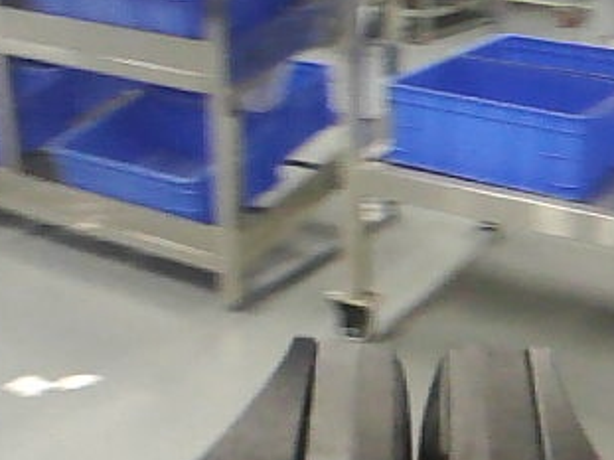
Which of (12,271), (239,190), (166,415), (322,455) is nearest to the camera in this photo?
(322,455)

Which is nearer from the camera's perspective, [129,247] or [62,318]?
[62,318]

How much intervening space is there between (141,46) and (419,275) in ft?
2.641

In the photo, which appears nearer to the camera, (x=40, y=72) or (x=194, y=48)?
(x=194, y=48)

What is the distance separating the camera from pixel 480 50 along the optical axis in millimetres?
2112

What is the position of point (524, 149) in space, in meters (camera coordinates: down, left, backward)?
(-0.143, -0.383, -1.673)

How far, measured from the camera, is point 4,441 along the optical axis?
165.0cm

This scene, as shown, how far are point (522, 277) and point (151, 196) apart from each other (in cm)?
85.7

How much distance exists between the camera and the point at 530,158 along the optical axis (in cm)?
167.2

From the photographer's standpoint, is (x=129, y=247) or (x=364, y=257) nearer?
(x=364, y=257)

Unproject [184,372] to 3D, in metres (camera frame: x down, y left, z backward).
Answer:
(0.264, 0.224, -1.847)

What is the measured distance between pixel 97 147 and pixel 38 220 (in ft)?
1.326

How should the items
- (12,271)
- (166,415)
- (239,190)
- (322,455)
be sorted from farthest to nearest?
(12,271) > (239,190) > (166,415) > (322,455)

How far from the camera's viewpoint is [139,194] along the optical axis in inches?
82.07

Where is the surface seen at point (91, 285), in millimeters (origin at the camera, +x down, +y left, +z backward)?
(119, 465, -2177)

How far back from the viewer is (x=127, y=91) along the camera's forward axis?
2.334 meters

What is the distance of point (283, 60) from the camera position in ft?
6.737

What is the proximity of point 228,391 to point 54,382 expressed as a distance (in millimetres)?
315

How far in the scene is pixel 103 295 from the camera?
6.977ft

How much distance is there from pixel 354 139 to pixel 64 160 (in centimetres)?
68.8

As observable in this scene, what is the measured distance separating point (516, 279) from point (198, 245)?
728mm

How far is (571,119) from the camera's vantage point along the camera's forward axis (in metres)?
1.605

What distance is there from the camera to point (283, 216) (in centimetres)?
216.7
